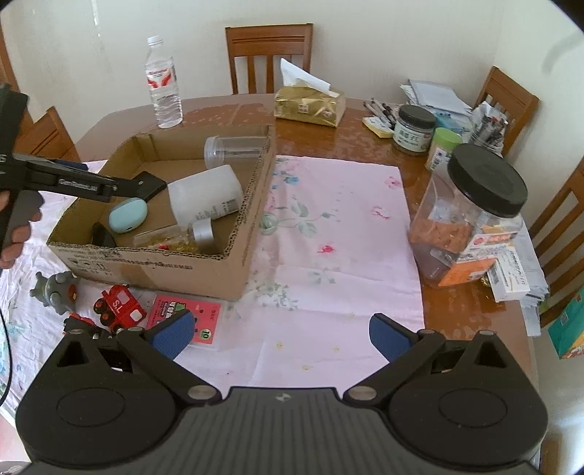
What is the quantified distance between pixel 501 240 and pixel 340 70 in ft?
3.913

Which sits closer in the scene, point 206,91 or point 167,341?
point 167,341

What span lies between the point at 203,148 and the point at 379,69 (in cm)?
109.7

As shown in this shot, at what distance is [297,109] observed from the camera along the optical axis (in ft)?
1.603

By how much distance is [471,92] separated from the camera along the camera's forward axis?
0.983 meters

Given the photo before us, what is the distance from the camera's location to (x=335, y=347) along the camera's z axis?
0.812ft

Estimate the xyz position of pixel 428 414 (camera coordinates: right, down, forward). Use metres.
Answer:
(0.031, 0.035, 0.044)

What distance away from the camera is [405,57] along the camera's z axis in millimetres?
943

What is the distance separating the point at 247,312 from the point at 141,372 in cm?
20.7

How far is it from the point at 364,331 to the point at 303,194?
206mm

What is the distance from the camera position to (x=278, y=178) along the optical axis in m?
0.397

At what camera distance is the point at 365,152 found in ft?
1.453

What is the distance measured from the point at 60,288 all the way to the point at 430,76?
153.4 centimetres

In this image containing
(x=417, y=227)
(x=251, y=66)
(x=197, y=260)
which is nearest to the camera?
(x=197, y=260)

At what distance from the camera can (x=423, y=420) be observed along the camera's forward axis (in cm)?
4.3

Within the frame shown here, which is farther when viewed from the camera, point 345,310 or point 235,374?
point 345,310

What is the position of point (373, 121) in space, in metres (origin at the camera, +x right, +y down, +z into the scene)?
(0.186, -0.272, 0.502)

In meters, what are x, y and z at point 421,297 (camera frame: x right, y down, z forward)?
(0.153, 0.052, 0.274)

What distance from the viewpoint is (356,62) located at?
101.0 cm

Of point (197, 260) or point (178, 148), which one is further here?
point (178, 148)

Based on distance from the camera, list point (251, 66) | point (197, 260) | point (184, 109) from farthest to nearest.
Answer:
point (251, 66) > point (184, 109) > point (197, 260)

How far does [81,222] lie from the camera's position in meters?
0.298
